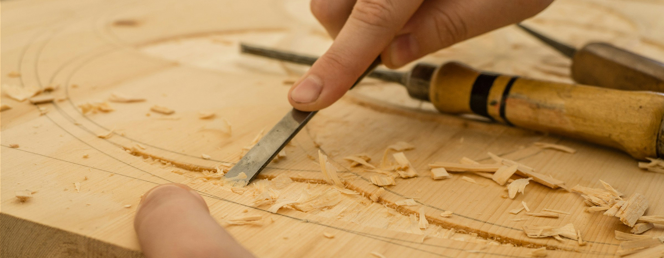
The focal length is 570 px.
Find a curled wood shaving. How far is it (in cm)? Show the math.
Location: (551, 231)
Edges: (523, 230), (576, 232)
Size in pixels = √((576 − 523)² + (232 − 230)²) = 53 px
Actual size ≈ 1.9 cm
Distance from the camera = focal length × actual size ÷ size in pixels = 570 × 1.9 ÷ 53 = 20.4 cm
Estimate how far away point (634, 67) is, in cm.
29.1
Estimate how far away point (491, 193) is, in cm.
23.5
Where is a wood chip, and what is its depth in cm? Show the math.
Location: (466, 167)
Edges: (429, 165), (499, 168)
Size in pixels = √((499 − 429)² + (168 − 165)²) = 70 px
Actual size ≈ 3.0 cm
Distance from the camera = focal length × actual size ÷ size in pixels = 570 × 3.0 ÷ 70 = 24.4 cm
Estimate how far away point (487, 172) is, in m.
0.247
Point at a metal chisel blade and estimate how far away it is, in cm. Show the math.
Location: (277, 141)
Edges: (225, 176), (379, 57)
Size in pixels = √((379 − 225)² + (176 − 57)²) = 195 px
Actual size ≈ 8.4 cm
Distance from the camera = focal length × actual size ÷ size in pixels = 570 × 8.4 ÷ 195 = 24.6 cm
